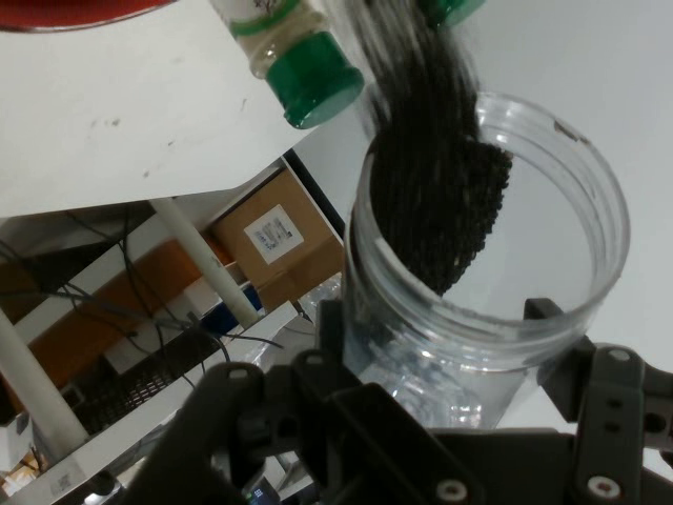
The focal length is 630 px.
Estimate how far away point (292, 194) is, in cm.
135.4
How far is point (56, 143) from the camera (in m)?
0.387
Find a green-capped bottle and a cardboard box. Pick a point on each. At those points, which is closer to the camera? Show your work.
Green-capped bottle: pixel (301, 62), depth ≈ 24.8 cm
Cardboard box: pixel (274, 237), depth ≈ 137.9 cm
Comparison: 24.8 < 137.9
Answer: green-capped bottle
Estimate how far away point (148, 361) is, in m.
1.390
